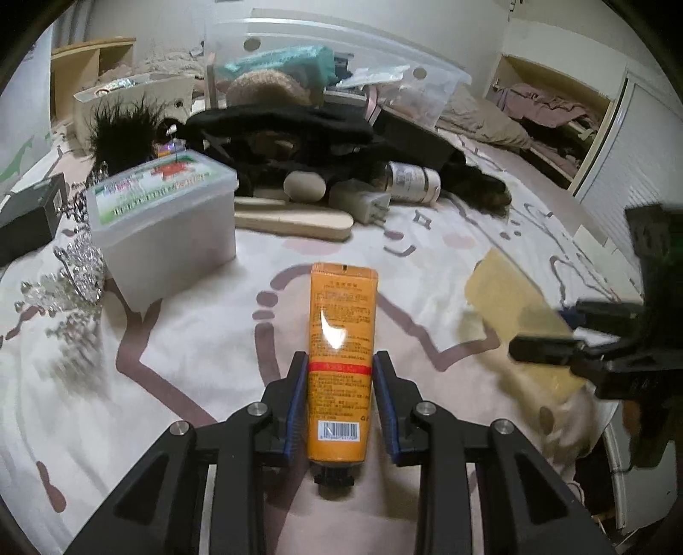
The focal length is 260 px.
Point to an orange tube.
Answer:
(342, 306)

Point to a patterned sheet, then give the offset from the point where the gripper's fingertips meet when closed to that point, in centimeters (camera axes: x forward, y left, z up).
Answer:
(193, 333), offset (0.4, 8.5, 1.1)

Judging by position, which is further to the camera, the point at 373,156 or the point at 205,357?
the point at 373,156

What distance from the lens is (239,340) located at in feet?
0.459

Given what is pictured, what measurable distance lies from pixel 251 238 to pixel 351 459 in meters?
0.178

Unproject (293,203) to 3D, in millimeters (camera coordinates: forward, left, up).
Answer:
(234, 42, 84)

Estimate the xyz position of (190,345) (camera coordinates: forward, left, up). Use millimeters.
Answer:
(129, 84, -30)

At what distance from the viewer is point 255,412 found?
7.5 cm

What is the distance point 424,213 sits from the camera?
298 millimetres

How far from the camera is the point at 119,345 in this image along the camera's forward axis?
113mm

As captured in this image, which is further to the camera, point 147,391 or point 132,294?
point 132,294

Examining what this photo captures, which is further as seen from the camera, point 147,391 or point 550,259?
point 550,259

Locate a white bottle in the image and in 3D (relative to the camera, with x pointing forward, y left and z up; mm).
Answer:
(411, 182), at (282, -86, 130)

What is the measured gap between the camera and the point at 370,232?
9.73 inches

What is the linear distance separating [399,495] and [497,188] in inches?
16.77

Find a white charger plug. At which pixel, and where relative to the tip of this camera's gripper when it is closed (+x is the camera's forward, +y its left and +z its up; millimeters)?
[363,203], offset (113, -25, 121)

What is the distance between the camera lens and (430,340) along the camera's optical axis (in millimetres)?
168

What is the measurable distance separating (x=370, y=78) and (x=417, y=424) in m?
0.383

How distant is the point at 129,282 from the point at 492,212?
475 mm

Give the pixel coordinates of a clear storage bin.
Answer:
(427, 80)

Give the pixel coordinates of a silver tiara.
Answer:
(77, 264)

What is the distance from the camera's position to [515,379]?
0.512 ft

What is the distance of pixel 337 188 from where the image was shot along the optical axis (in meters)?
0.250
